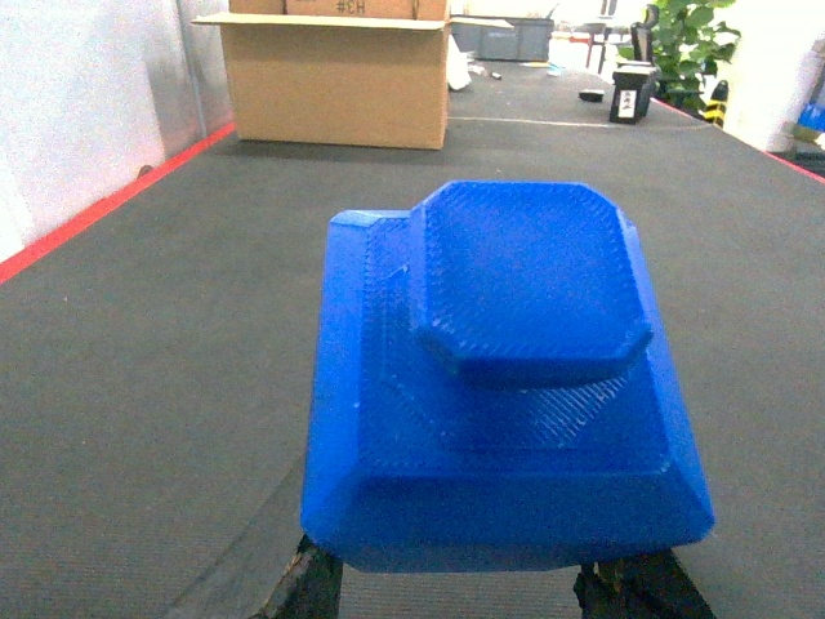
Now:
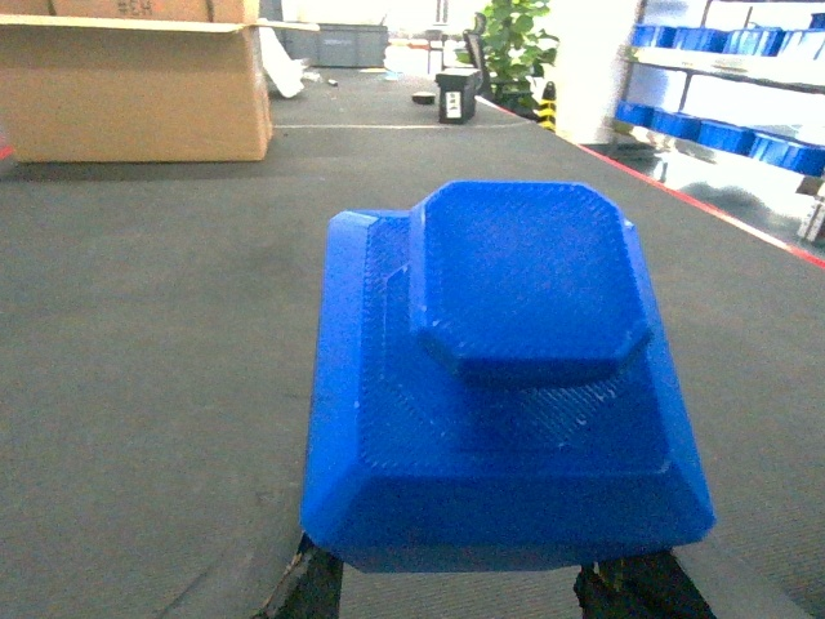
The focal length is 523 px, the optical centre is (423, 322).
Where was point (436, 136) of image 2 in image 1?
[608, 135]
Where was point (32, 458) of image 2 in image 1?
[287, 386]
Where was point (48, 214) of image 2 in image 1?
[267, 186]
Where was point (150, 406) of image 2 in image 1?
hidden
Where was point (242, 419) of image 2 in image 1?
hidden
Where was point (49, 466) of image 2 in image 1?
[301, 395]
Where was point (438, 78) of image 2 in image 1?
[615, 75]
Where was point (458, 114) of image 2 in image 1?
[631, 113]
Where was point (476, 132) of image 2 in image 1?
[650, 133]
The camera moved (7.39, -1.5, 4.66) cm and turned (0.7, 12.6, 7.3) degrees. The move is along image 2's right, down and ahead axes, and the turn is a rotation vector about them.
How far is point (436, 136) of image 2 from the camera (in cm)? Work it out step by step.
Match in image 1: (608, 135)
Lens distortion: small
Without the rotation = (608, 135) rotated by (-0.7, -12.6, -7.3) degrees = (463, 137)
Shift in x = 463 - 436 = 27 px
Pixels from centre = 463 - 423 = 40 px
Depth = (focal length · move right - pixels from centre · move ahead) / shift = (523 · 7.39 - 40 · 4.66) / 27 = (3864.97 - 186.4) / 27 = 3678.57 / 27 = 136.2 cm
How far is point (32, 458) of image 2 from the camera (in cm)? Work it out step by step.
Match in image 1: (287, 386)
Lens distortion: small
Without the rotation = (287, 386) rotated by (-0.7, -12.6, -7.3) degrees = (165, 424)
Shift in x = 165 - 32 = 133 px
Pixels from centre = 165 - 423 = -258 px
Depth = (focal length · move right - pixels from centre · move ahead) / shift = (523 · 7.39 - (-258) · 4.66) / 133 = (3864.97 - (-1202.28)) / 133 = 5067.25 / 133 = 38.1 cm
